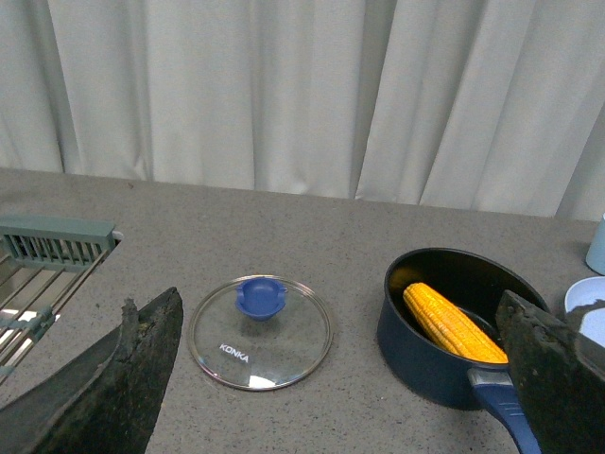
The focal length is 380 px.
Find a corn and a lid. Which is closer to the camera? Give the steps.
Corn: at (446, 325), depth ≈ 39.1 cm
Lid: at (261, 330), depth ≈ 44.9 cm
Comparison: 39.1 < 44.9
Closer: corn
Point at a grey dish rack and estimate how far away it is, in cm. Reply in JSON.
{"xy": [49, 253], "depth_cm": 63.1}
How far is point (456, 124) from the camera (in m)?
0.63
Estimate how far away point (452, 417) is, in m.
0.37
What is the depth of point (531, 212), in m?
0.73
